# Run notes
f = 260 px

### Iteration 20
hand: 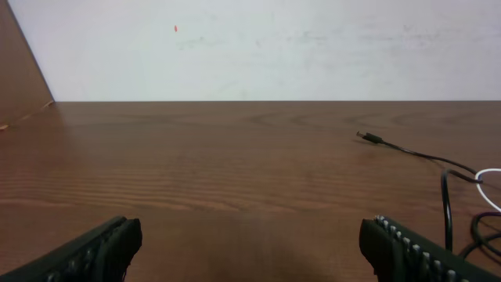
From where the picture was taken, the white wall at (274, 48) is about 0.55 m away.
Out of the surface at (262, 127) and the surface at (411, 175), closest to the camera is the surface at (411, 175).
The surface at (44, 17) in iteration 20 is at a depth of 0.55 m.

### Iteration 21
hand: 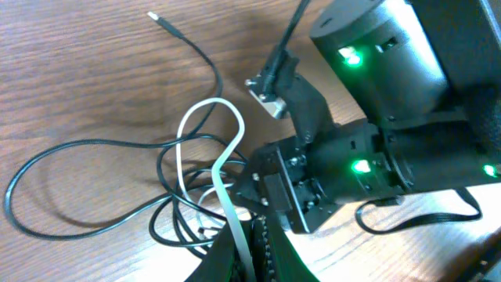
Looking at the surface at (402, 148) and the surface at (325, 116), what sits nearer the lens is the surface at (402, 148).
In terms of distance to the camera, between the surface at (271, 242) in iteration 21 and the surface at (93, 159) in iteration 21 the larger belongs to the surface at (93, 159) in iteration 21.
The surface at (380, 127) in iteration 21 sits 0.13 m from the camera.

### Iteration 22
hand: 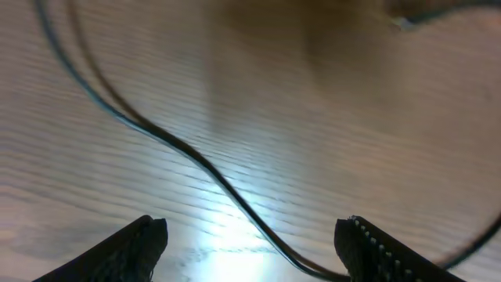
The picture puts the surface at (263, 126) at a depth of 0.17 m.
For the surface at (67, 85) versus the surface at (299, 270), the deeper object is the surface at (299, 270).
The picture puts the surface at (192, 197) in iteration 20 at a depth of 0.34 m.
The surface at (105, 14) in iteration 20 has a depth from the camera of 0.54 m.
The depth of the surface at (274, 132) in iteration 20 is 0.49 m.
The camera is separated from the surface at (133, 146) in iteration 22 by 0.17 m.
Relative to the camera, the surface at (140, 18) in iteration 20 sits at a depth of 0.54 m.
